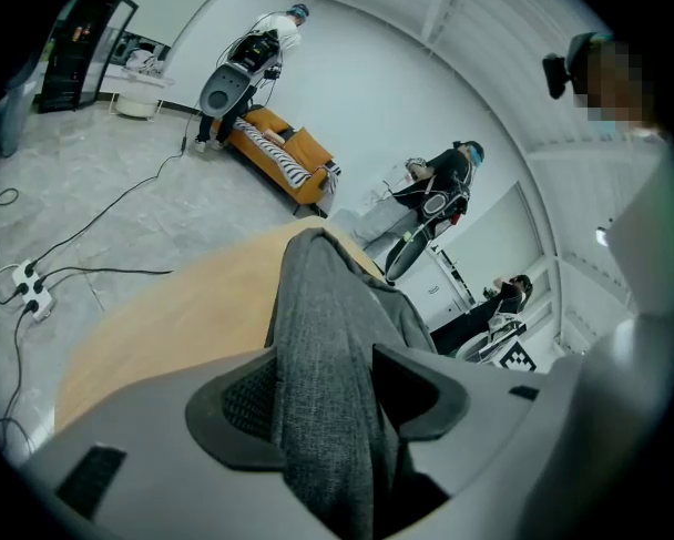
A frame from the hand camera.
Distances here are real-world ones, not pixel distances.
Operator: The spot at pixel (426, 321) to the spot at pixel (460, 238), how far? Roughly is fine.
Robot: Taking depth into account, the spot at pixel (426, 321) and the spot at pixel (460, 238) are 1.2 meters apart.
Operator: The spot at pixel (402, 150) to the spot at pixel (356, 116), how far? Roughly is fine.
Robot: Taking depth into account, the spot at pixel (402, 150) and the spot at pixel (356, 116) are 0.6 meters apart.
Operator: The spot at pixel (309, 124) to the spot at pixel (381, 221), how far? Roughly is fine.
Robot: Taking depth into account, the spot at pixel (309, 124) and the spot at pixel (381, 221) are 1.6 meters apart.
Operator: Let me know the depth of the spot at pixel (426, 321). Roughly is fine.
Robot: The camera sees the spot at pixel (426, 321) at a depth of 2.0 meters.
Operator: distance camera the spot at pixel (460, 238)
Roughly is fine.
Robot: The distance between the lens and the spot at pixel (460, 238) is 1.9 meters.
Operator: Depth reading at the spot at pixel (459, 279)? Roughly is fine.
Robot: The distance between the lens and the spot at pixel (459, 279) is 2.2 meters.
